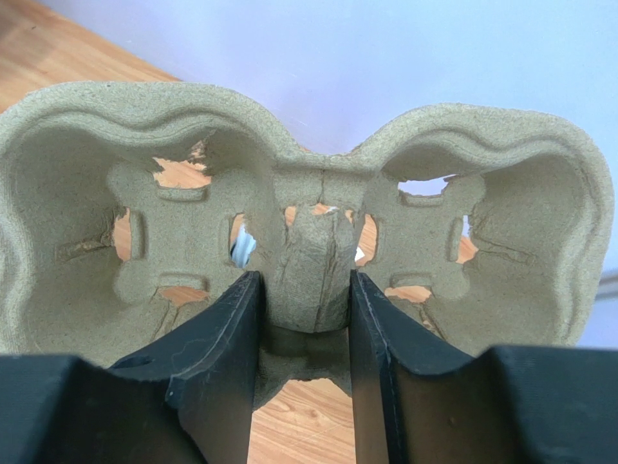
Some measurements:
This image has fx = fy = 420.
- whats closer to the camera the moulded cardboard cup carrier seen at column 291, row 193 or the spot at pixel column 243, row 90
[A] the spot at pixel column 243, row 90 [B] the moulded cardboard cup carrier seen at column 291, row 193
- B
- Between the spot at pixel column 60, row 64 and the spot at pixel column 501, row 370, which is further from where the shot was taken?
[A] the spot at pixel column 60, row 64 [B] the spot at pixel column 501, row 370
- A
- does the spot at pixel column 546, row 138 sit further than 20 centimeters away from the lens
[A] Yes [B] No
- B
